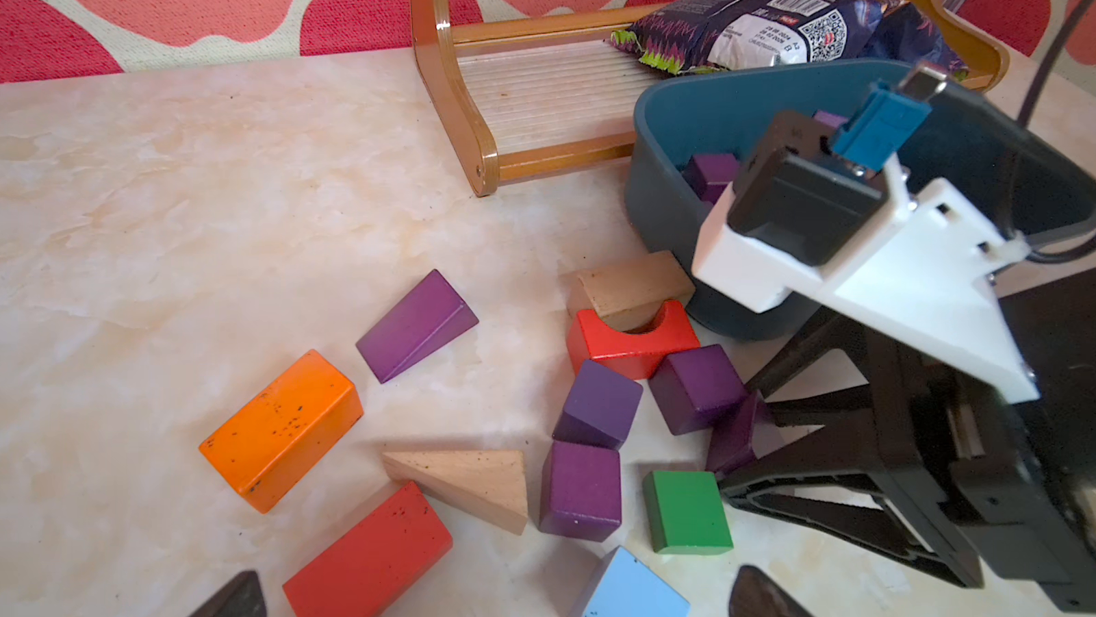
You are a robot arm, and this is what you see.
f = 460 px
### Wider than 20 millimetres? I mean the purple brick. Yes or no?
yes

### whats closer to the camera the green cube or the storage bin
Going with the green cube.

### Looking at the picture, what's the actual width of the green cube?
About 32 millimetres.

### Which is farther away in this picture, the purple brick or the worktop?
The more distant is the worktop.

